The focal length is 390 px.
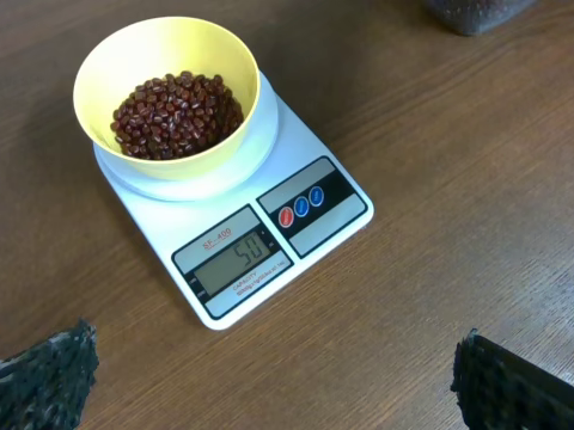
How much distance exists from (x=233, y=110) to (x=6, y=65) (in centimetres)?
24.2

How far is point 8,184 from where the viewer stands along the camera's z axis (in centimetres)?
30.8

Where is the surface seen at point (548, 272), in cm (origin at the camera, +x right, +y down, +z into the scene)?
(20.5, 4.6, 30.5)

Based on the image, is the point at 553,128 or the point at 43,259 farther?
the point at 553,128

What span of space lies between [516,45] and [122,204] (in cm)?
41.7

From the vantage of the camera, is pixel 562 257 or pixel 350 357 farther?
pixel 562 257

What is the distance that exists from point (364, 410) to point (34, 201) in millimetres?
292

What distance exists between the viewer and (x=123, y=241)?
0.964 ft

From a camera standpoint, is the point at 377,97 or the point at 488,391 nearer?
the point at 488,391

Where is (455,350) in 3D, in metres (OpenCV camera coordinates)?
(0.118, 0.096, 0.274)

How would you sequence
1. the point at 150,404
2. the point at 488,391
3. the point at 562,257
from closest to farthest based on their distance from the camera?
the point at 488,391, the point at 150,404, the point at 562,257

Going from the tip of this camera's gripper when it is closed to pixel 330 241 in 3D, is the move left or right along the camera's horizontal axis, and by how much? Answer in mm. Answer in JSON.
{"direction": "right", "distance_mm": 34}

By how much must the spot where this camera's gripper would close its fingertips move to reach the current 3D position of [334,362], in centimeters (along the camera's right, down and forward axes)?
(3.5, 6.8, 17.3)

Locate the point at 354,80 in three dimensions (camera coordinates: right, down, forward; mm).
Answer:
(64, -129, 371)

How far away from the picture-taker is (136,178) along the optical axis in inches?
10.72

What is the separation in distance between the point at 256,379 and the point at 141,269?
0.115 meters

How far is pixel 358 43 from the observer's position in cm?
39.2

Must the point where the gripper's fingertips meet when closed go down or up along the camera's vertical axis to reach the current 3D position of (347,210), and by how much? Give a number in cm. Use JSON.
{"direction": "up", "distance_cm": 3.7}

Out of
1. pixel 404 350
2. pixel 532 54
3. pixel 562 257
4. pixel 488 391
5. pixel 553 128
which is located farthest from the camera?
pixel 532 54

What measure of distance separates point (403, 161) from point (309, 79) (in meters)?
0.119

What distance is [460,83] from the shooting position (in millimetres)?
379

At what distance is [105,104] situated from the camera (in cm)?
27.1

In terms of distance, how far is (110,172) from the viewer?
0.283 meters

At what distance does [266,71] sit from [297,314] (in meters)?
0.230

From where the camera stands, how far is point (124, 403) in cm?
25.0

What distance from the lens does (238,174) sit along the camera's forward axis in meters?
0.284

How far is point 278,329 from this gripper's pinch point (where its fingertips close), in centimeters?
18.6
